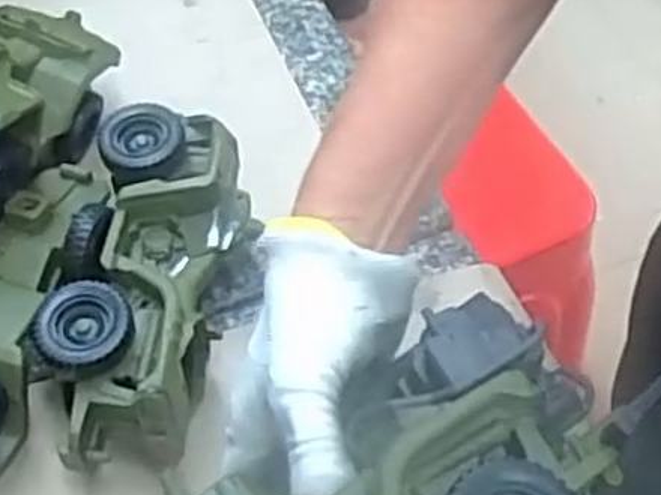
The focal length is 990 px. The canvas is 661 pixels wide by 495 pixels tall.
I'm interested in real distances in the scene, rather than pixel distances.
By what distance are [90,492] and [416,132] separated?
0.791ft

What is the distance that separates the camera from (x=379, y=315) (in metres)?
0.401

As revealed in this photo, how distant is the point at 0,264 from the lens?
47.1cm

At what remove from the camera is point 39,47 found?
0.540 meters

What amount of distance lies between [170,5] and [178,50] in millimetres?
48

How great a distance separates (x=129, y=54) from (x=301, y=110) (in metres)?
0.115

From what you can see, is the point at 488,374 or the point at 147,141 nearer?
the point at 488,374

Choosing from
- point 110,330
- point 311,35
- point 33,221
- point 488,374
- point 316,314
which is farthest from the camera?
point 311,35

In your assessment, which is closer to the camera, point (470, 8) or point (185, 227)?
point (470, 8)

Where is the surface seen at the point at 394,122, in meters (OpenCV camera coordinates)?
(0.025, -0.049, 0.384)

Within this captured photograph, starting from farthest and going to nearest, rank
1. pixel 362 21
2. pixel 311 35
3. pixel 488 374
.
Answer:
1. pixel 362 21
2. pixel 311 35
3. pixel 488 374

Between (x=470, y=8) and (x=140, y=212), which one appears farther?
(x=140, y=212)

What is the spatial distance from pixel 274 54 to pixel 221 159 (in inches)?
6.39

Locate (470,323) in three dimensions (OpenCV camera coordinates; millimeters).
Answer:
(51, 27, 358)

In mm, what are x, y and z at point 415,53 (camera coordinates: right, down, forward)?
(32, -74, 374)

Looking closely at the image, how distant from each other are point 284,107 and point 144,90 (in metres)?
0.090

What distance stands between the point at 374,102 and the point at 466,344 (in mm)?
100

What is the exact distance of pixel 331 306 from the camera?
1.284 ft

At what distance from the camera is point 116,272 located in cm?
47.1

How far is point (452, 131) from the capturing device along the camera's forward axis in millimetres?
398

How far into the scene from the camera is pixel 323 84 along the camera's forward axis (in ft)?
2.070

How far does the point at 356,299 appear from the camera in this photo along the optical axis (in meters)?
0.394

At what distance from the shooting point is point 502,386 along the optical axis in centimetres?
33.5
